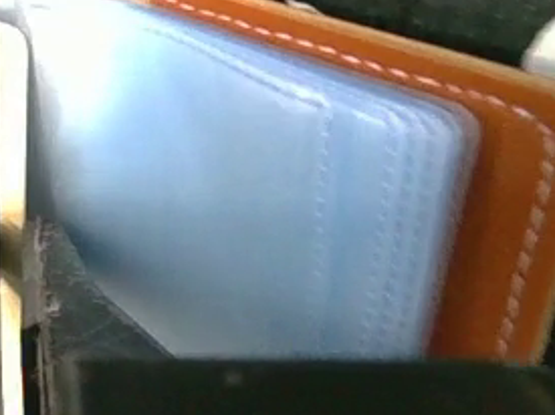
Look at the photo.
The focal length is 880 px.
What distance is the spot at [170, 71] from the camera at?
~11.6 cm

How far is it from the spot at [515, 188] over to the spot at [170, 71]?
~4.4 cm

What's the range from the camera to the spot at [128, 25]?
~11.8 cm

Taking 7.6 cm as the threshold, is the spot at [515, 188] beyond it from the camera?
yes

